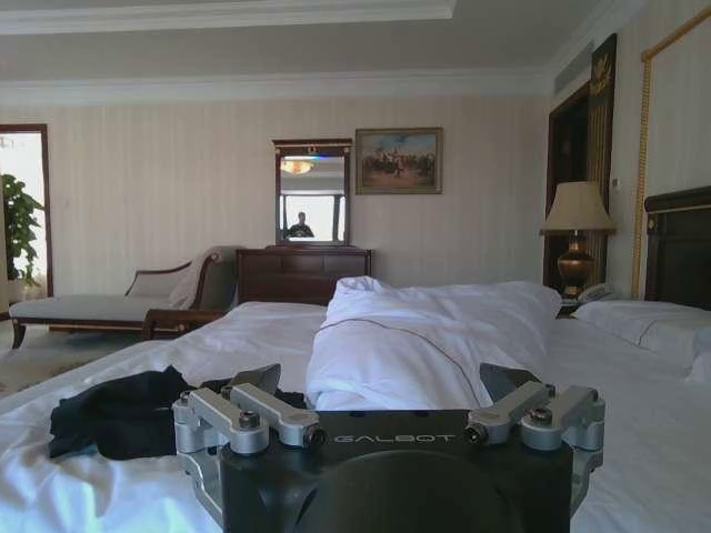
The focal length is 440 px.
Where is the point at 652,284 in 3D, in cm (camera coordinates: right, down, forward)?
(146.7, 6.4, 214.9)

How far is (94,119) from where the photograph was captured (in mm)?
4218

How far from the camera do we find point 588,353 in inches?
57.10

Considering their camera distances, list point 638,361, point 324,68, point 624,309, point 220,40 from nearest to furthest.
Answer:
1. point 638,361
2. point 624,309
3. point 220,40
4. point 324,68

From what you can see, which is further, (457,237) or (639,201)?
(457,237)

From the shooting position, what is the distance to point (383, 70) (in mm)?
3892

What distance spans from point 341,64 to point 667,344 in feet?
10.88

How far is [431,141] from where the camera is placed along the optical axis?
3956 mm

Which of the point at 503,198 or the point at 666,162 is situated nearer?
the point at 666,162

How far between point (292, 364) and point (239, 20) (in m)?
2.82

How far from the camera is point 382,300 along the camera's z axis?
100.0 cm

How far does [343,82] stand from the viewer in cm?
399.5

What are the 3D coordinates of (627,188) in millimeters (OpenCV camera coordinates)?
(1568, -486, 2516)

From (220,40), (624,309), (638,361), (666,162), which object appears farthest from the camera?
(220,40)

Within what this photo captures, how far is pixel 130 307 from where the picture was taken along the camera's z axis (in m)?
3.70

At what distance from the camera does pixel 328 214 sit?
4.07 meters

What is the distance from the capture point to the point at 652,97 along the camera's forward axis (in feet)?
7.51

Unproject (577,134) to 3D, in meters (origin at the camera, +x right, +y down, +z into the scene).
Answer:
(1.784, -1.110, 3.516)

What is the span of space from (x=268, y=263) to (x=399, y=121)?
1.75 meters

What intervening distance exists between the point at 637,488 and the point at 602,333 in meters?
1.22

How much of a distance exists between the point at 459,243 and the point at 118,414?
356.6 centimetres

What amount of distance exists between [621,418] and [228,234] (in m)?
3.78
